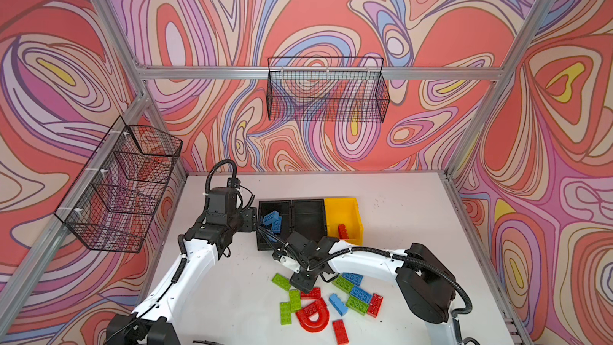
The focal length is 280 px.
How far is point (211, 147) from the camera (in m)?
1.179
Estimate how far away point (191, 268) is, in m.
0.504
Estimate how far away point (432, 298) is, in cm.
49.8
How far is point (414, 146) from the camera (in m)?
1.188
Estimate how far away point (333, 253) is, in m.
0.632
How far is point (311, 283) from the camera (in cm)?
80.2
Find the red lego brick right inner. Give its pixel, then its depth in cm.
(375, 301), 86.2 cm
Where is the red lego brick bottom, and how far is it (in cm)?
(341, 339), 79.3 cm
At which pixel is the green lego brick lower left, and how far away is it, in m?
(285, 306), 0.855 m
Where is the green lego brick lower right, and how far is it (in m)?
(355, 304), 0.851 m
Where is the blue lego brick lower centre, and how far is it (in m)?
(363, 296), 0.866 m
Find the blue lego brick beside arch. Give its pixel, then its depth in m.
(338, 304), 0.846 m
